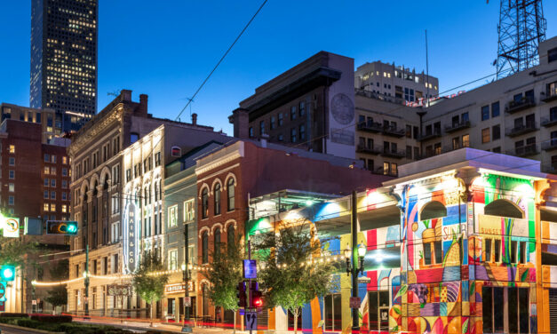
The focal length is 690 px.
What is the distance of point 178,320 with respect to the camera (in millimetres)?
62000

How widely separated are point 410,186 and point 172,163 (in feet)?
109

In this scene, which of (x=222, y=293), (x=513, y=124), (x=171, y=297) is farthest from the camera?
(x=513, y=124)

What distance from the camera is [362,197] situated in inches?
1764

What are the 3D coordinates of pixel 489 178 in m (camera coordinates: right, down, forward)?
(11.72, 0.67, 38.34)

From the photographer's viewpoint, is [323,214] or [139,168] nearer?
[323,214]

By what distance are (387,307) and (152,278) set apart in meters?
27.6

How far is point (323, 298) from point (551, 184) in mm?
16195

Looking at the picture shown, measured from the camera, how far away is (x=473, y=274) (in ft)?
121

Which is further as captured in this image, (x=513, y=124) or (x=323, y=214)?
(x=513, y=124)

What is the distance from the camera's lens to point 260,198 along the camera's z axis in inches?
2109

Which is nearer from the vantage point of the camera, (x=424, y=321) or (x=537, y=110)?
(x=424, y=321)

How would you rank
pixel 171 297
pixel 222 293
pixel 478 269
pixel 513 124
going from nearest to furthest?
1. pixel 478 269
2. pixel 222 293
3. pixel 171 297
4. pixel 513 124

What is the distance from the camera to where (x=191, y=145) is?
70688mm

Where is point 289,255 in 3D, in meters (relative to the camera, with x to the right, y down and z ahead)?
(0.64, 5.30, 41.31)

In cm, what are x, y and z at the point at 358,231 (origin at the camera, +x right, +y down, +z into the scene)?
(531, 428, 4575)

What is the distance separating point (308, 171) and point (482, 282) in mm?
25031

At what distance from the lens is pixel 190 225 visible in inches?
2506

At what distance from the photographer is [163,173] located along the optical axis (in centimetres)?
6925

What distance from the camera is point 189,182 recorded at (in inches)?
2525

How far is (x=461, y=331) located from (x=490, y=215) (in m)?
7.48

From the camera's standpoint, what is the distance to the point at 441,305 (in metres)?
37.9

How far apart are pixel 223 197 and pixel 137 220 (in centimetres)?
2185
